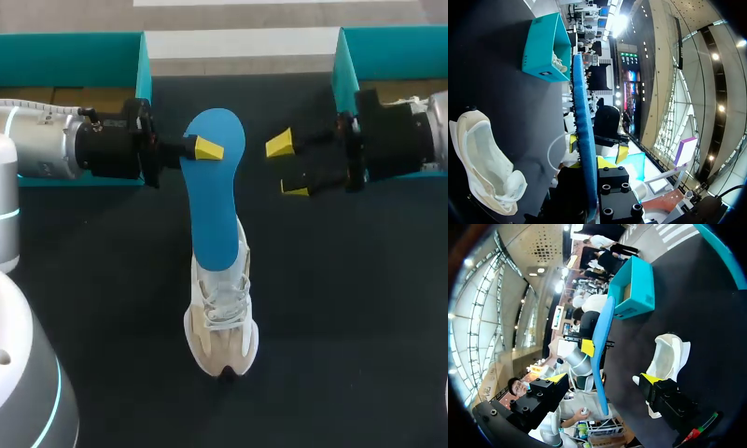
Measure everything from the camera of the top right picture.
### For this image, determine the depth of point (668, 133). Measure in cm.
482.0 cm

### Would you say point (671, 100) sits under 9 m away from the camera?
Yes

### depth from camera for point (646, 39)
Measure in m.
5.032 m

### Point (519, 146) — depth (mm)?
303 mm

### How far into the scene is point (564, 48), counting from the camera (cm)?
64.6 cm

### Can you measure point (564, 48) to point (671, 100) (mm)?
5856 mm

